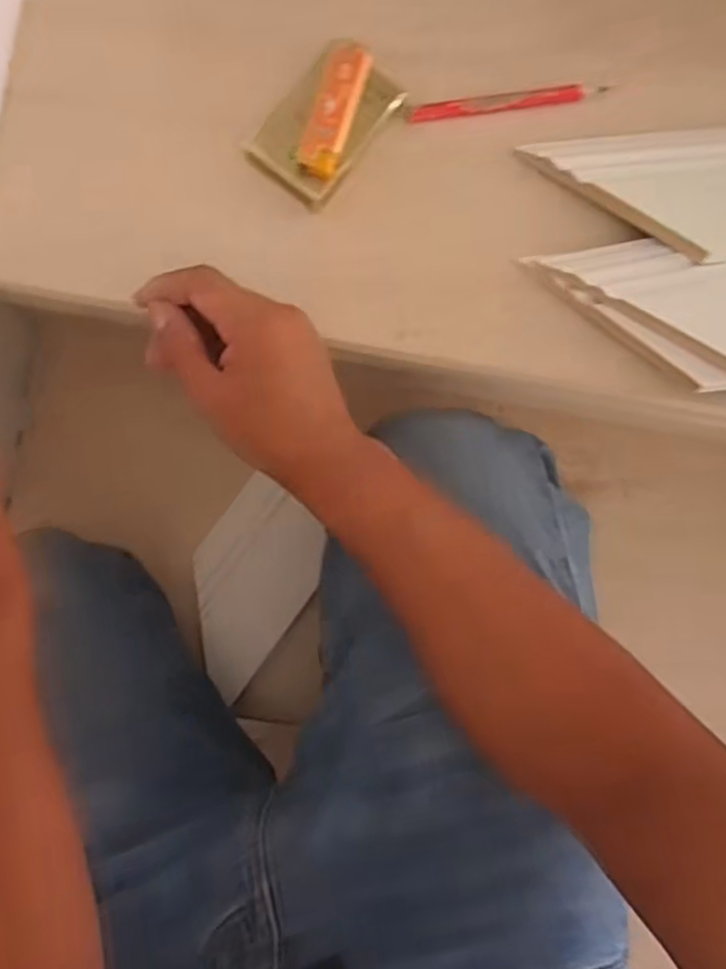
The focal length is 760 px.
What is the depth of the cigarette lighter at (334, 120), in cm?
45.1
